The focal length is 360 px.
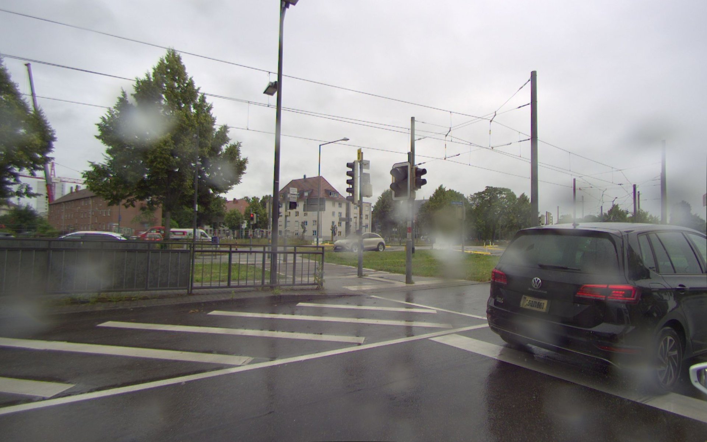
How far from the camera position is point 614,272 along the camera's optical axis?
3272 mm

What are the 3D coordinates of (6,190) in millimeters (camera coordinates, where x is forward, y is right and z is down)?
(25165, -24272, -2207)

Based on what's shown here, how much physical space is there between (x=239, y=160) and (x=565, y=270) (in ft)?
93.0

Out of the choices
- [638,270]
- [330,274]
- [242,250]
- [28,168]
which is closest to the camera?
[638,270]

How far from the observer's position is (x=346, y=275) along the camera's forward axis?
36.5 ft

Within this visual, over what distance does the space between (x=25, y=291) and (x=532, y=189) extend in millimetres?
17386

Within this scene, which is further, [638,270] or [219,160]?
[219,160]

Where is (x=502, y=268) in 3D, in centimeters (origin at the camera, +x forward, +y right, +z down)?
(379, 153, 45)

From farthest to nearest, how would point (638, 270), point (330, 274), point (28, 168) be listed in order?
1. point (28, 168)
2. point (330, 274)
3. point (638, 270)

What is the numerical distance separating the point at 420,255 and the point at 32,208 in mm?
93591

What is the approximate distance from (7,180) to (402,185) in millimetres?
28356

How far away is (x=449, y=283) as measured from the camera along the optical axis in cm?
971

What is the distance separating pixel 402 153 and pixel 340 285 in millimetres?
3968

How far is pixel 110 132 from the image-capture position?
25.7 metres

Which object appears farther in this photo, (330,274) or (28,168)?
(28,168)

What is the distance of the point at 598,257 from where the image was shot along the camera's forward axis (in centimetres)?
329

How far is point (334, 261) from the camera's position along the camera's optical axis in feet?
54.7

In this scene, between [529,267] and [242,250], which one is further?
[242,250]

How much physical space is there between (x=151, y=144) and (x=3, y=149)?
815cm

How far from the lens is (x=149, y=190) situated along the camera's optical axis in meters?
26.5

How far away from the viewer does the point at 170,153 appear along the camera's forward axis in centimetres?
2719

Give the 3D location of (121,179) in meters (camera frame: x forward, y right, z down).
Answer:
(26.59, -17.21, -3.12)

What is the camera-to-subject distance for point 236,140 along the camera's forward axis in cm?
3036
